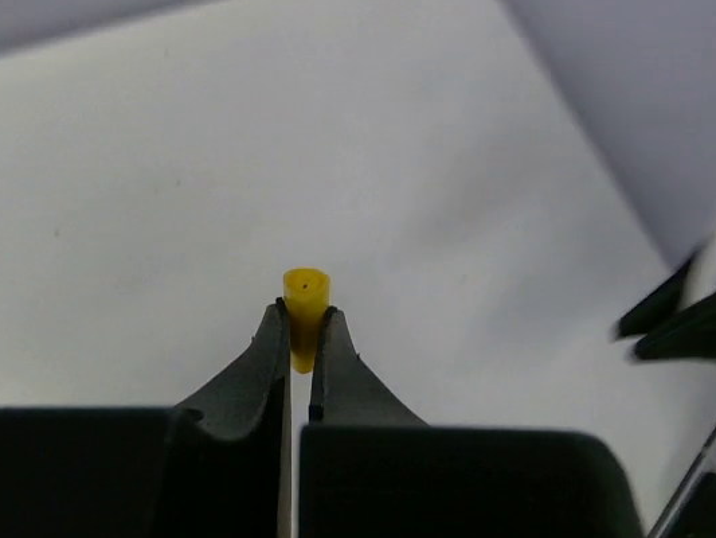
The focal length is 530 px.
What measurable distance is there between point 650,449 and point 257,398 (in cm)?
62.9

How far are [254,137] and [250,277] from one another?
125mm

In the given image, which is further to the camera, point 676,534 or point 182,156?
point 676,534

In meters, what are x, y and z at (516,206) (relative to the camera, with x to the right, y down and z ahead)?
(0.171, -0.068, 0.574)

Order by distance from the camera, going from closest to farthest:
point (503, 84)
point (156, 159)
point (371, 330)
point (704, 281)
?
point (704, 281), point (156, 159), point (371, 330), point (503, 84)

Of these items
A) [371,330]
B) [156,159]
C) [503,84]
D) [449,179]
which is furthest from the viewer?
[503,84]

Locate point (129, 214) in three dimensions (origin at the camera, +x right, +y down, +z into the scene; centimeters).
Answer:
(-17.5, -4.2, 39.3)

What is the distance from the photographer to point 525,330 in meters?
0.543

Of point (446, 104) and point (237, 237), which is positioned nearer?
point (237, 237)

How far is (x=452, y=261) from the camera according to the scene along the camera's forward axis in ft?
1.704

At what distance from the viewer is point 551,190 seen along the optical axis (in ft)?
1.980

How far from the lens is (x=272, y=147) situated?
0.459m

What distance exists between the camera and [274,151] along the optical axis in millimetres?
460

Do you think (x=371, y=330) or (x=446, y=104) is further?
(x=446, y=104)

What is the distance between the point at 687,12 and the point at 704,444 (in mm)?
494

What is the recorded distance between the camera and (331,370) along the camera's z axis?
0.097m

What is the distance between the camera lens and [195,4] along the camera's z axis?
17.90 inches

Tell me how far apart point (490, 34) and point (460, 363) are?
1.275ft

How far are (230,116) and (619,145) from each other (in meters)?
0.506

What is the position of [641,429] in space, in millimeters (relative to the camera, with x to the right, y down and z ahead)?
(308, 175, 586)

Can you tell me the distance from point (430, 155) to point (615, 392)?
1.066 feet

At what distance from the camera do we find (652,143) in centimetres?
70.0

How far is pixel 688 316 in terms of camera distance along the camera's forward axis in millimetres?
264
